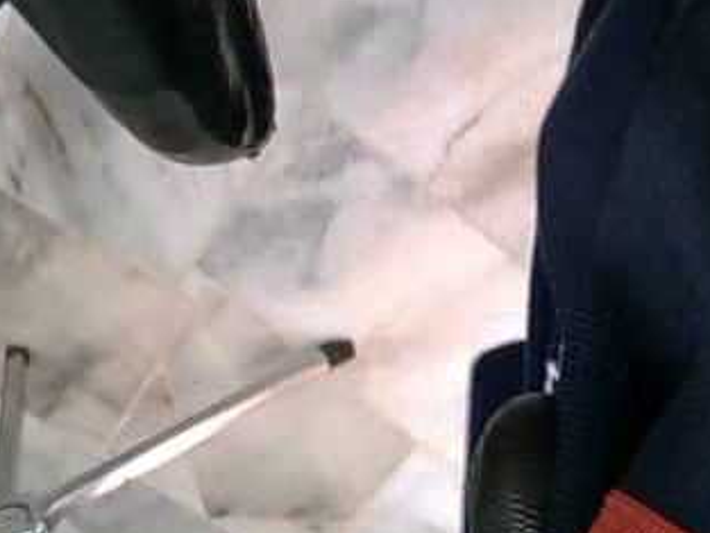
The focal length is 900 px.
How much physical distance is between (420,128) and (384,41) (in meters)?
0.088

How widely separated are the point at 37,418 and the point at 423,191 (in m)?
0.599

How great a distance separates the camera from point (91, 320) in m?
1.088

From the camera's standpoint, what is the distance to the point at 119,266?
104.1 centimetres

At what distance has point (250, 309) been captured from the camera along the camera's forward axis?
101.4cm

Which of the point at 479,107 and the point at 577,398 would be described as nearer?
the point at 577,398

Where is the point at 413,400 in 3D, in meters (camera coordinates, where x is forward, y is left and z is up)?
(1.001, -0.065, -0.146)

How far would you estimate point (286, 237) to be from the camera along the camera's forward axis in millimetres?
961

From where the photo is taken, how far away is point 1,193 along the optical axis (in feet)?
3.441

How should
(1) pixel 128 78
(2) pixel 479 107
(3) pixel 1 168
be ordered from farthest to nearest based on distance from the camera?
(3) pixel 1 168
(2) pixel 479 107
(1) pixel 128 78

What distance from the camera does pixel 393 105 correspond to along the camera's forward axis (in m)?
0.867

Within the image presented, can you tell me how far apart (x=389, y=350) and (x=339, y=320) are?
0.062m

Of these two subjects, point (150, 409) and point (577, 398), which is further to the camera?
point (150, 409)

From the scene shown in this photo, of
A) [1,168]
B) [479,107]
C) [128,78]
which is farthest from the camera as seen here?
[1,168]

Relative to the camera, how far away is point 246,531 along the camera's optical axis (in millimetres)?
1168

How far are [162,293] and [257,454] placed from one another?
0.224 meters

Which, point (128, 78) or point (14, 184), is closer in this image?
point (128, 78)

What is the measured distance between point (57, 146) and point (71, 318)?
0.208 m

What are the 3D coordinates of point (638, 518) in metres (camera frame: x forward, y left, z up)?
(0.075, -0.024, -0.021)

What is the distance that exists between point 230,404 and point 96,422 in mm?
290

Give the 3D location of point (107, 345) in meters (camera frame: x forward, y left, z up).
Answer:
(1.097, 0.280, -0.090)

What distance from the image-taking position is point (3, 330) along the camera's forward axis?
1.134 meters

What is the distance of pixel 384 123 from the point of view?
876 millimetres
